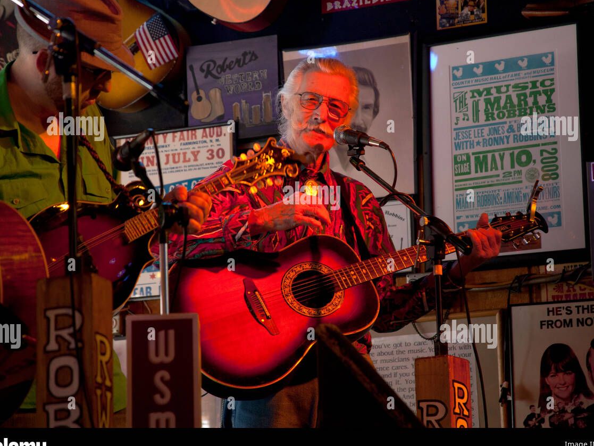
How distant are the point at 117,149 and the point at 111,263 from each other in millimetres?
871

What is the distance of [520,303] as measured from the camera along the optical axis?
3.88m

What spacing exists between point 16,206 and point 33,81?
1.66 feet

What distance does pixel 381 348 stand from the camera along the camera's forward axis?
4126mm

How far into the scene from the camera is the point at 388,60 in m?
4.26

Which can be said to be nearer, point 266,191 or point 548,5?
point 266,191

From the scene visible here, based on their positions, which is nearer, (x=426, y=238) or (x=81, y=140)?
(x=81, y=140)

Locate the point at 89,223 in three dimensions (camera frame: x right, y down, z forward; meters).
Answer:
(-0.84, 0.00, 3.02)

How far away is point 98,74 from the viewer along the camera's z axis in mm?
2899

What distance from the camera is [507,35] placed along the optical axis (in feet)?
13.3

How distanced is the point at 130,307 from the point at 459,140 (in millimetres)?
2243

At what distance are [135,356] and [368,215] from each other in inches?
62.6

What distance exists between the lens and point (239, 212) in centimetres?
290

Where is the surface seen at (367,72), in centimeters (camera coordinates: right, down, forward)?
(40, -87, 428)

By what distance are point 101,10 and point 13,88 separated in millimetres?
472

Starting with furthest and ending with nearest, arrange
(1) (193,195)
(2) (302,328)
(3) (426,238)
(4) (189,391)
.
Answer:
(3) (426,238), (2) (302,328), (1) (193,195), (4) (189,391)

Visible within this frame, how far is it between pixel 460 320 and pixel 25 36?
2.53 meters

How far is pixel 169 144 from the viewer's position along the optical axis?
4636mm

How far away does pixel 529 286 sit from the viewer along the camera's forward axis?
153 inches

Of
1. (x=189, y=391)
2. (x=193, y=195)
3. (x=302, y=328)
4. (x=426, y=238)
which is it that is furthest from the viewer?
(x=426, y=238)

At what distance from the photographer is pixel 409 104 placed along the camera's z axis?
165 inches

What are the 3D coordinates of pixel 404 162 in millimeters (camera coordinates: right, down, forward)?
(599, -336, 4148)

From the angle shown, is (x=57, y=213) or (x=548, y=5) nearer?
(x=57, y=213)
